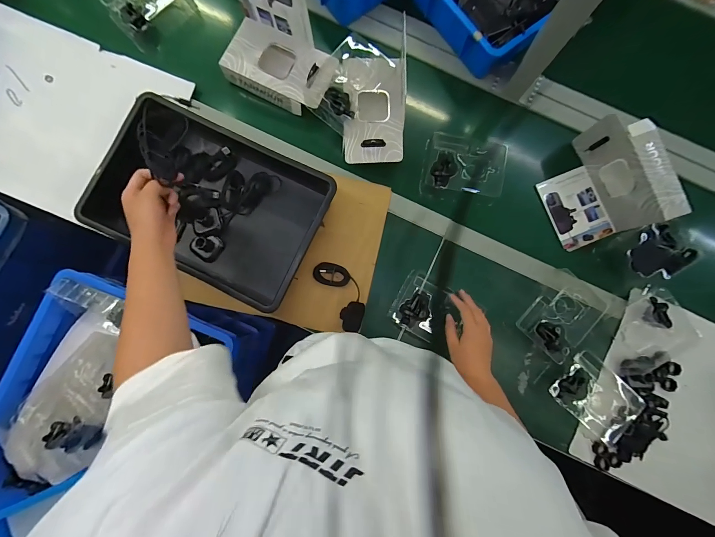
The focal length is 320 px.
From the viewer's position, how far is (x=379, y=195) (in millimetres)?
671

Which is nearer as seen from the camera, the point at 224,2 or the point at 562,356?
the point at 562,356

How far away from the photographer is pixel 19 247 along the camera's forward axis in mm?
757

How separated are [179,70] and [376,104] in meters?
0.53

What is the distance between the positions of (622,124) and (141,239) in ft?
2.72

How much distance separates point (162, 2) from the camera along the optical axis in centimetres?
69.0

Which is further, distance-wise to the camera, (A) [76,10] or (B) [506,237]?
(A) [76,10]

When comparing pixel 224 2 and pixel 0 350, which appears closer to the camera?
pixel 0 350

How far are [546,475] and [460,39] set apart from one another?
764 millimetres

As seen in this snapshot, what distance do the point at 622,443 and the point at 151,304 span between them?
0.87 meters

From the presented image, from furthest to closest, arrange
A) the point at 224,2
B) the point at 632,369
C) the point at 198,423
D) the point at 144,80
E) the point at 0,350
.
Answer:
the point at 224,2, the point at 0,350, the point at 144,80, the point at 632,369, the point at 198,423

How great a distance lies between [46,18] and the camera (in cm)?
83.3

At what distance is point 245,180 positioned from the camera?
67.4 centimetres

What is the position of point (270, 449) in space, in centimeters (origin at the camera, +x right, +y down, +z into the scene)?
(-5.7, 11.8, 20.8)

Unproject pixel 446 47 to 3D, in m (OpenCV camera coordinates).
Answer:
(0.204, -0.504, 0.724)

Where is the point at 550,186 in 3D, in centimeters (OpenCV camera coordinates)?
(42.0, -17.9, 69.2)

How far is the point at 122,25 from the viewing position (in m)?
0.69

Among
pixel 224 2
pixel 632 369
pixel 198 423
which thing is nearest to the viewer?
pixel 198 423

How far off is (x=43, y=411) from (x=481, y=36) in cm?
113.2

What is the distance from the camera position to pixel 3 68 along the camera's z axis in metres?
0.69

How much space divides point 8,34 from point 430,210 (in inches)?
39.45

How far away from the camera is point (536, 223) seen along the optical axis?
709mm

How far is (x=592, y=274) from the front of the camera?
701 millimetres
